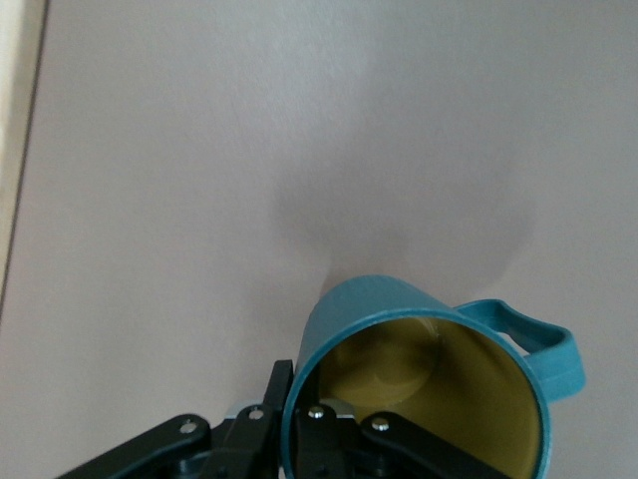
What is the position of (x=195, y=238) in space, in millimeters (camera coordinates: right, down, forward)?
(-74, -2, 227)

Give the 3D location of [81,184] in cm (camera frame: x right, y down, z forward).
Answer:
(-14.1, -3.3, 22.5)

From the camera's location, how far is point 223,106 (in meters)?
0.22

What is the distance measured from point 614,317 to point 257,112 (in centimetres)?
24.3

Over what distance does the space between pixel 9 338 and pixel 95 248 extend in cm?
7.8

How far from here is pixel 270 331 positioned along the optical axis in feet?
0.76

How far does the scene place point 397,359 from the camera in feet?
0.66

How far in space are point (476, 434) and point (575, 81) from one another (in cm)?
19.4

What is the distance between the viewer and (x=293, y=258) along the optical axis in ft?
0.75

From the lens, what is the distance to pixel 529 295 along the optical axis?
0.23 meters

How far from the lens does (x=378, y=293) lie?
159mm

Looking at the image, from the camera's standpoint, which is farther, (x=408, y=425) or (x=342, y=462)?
(x=408, y=425)

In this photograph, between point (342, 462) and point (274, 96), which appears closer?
point (342, 462)

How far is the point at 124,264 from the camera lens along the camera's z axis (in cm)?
23.0

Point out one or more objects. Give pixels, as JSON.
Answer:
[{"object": "teal cup", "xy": [399, 319]}]

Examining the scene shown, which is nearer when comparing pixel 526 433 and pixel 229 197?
pixel 526 433

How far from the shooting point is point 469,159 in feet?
0.72
